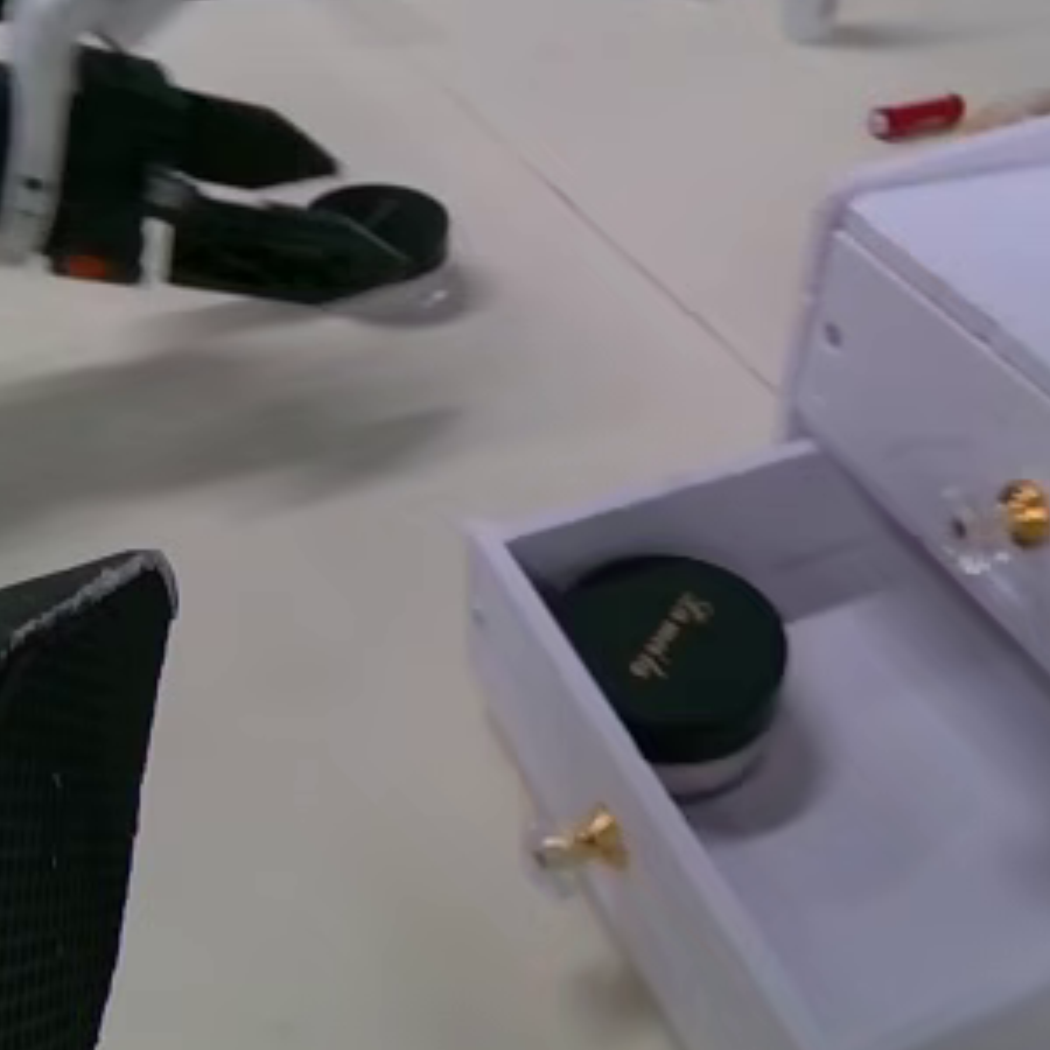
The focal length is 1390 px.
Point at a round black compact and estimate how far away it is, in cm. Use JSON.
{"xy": [684, 645], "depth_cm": 30.1}
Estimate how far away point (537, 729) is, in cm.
30.0
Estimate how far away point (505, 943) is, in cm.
28.8
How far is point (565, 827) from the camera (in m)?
0.300
